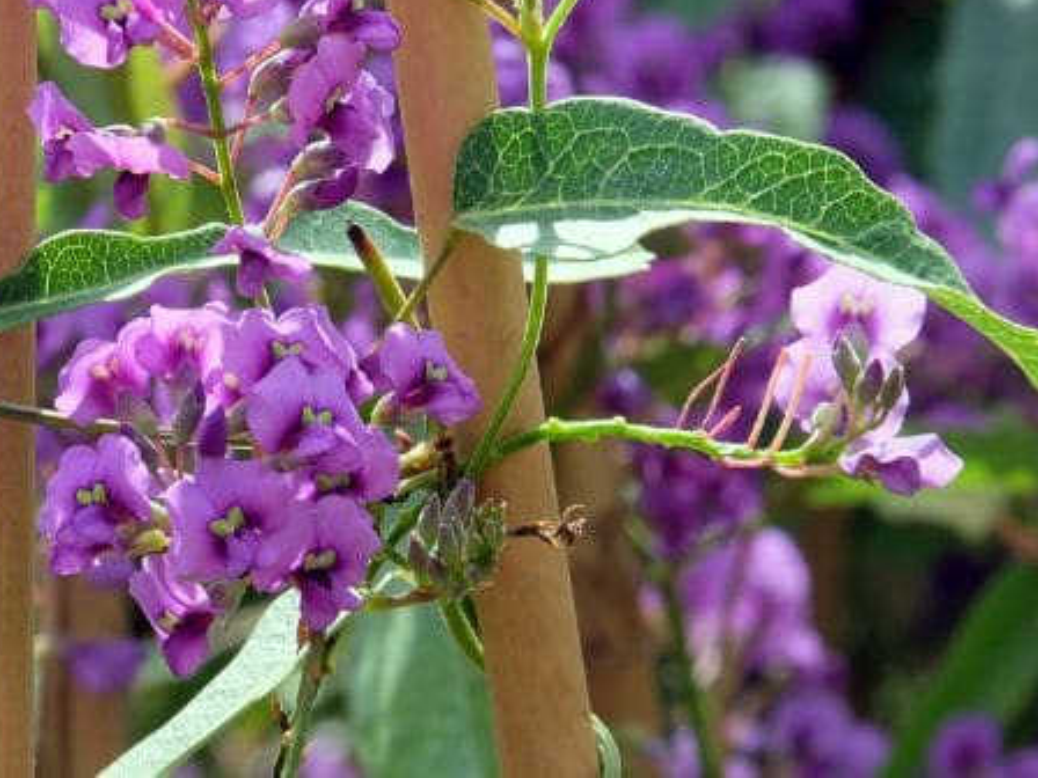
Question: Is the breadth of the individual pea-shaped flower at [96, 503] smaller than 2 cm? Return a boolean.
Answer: True

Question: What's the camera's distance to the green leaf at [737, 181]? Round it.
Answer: 30 cm

